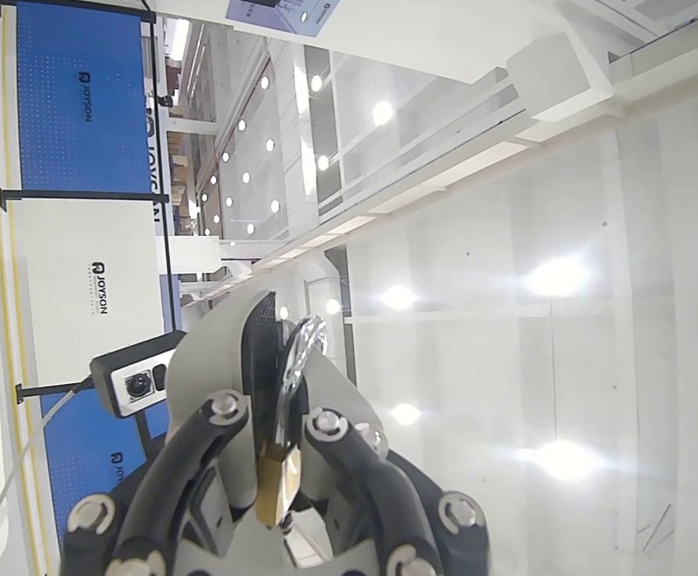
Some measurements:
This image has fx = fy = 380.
- depth at the point at [542, 106]: 3.86 m
- the point at [360, 1] camera distance: 3.04 m
- point-to-point distance the point at [192, 254]–the point at [157, 262]: 5.59 m
- depth at the point at [457, 6]: 3.25 m
- estimated depth of the point at [482, 356]: 5.72 m
- Euclidean distance the point at [457, 6] to the point at [360, 1]: 0.79 m
